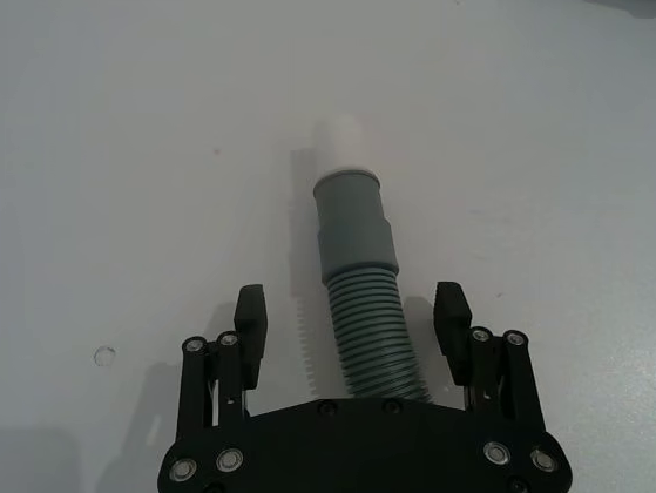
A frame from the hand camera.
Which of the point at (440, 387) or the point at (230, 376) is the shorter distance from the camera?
The point at (230, 376)

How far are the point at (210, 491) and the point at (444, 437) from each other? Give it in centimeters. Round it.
5 centimeters

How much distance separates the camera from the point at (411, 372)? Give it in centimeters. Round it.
15 centimeters

